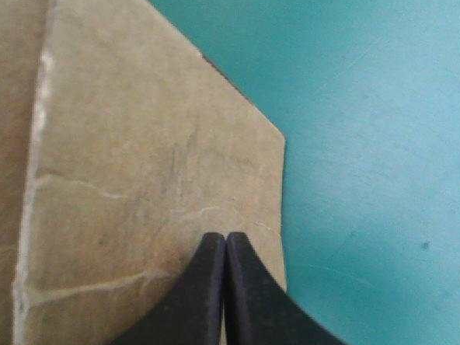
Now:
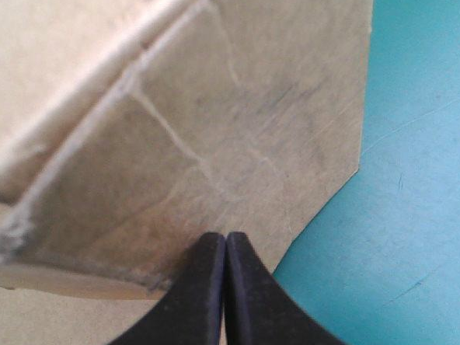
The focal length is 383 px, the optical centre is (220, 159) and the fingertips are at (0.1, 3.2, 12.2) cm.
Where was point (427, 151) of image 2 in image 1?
[341, 111]
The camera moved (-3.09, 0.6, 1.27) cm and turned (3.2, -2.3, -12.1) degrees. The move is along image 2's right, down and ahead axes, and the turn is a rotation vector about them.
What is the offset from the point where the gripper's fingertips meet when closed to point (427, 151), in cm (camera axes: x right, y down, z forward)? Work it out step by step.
In image 1: (341, 111)
Lens distortion: small
Corrected for the turn = (341, 111) rotated by (-3.2, 2.3, 12.1) degrees = (363, 160)
Disparity in x = 363 - 427 = -64 px
Pixels from centre = 363 - 220 = 143 px
Depth = (focal length * move right - pixels from centre * move ahead) / disparity = (383 * (-3.09) - 143 * 1.27) / (-64) = (-1183.47 - 181.61) / (-64) = -1365.08 / (-64) = 21.3 cm
Right of the camera: about 11.4 cm
Down from the camera: about -0.4 cm
Offset = (right, down, depth) - fingertips = (11.4, -0.4, 21.3) - (0.1, 3.2, 12.2) = (11.3, -3.6, 9.1) cm
Would the fingertips close on that exact spot? no
